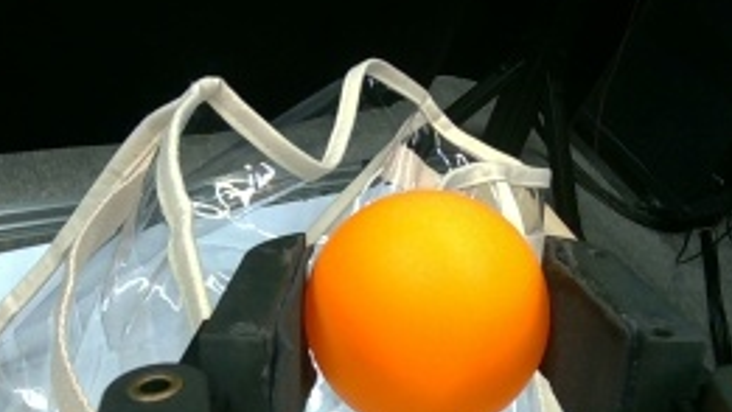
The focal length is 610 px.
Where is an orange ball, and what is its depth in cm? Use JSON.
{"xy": [427, 298], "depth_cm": 8.4}
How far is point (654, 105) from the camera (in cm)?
146.6
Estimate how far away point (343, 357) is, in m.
0.087
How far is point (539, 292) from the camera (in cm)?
9.2
